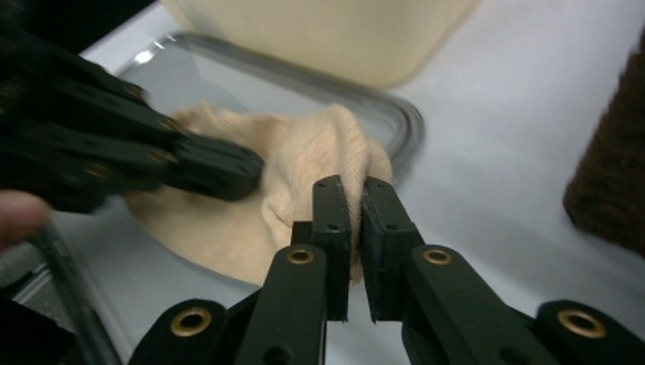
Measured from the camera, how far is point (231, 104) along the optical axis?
9.58 inches

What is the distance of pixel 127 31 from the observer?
393mm

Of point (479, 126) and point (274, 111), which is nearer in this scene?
point (479, 126)

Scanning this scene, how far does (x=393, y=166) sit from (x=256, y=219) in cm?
7.2

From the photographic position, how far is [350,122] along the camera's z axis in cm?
11.7

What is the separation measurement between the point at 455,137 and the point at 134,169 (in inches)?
5.87

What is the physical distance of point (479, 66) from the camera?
0.629ft

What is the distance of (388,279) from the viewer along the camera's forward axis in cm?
7.7

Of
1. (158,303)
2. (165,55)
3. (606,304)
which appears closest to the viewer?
(606,304)

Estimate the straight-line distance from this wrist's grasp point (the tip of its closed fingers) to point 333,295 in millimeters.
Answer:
40

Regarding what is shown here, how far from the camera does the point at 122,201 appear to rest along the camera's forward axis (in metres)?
0.219

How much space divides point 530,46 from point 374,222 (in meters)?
0.175

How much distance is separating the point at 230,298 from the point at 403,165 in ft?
0.346

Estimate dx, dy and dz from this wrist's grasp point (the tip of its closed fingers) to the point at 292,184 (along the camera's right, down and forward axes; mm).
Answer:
(-20, -6, 12)

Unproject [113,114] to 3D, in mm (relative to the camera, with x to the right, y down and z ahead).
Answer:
(-89, -29, 140)

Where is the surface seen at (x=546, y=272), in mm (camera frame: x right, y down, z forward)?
(85, 34, 123)

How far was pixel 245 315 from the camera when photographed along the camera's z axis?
0.061m

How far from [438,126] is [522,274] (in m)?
0.083

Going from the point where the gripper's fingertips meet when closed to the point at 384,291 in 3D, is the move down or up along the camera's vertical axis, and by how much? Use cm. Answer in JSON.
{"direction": "down", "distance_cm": 1.9}

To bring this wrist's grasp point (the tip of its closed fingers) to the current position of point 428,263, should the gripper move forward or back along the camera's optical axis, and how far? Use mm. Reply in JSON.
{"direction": "back", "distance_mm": 46}

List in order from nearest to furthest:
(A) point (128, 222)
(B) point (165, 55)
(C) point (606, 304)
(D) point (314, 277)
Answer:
(D) point (314, 277)
(C) point (606, 304)
(A) point (128, 222)
(B) point (165, 55)

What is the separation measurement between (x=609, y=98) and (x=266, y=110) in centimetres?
18.8

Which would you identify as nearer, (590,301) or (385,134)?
(590,301)

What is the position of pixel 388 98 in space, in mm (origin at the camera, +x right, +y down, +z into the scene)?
(40, -50, 195)

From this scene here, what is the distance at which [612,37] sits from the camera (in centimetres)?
17.6

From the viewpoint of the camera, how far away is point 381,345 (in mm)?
126

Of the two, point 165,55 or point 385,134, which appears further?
point 165,55
